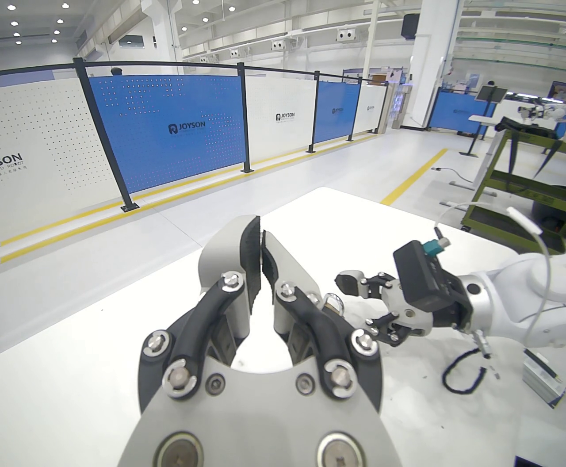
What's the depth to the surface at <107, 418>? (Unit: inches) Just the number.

9.3

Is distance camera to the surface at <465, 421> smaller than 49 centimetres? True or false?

True

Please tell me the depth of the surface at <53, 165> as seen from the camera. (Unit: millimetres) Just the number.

1452

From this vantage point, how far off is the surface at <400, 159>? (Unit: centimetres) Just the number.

331.1

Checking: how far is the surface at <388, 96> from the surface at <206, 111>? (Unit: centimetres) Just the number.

440.1

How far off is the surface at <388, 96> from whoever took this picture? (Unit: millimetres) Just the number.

4454

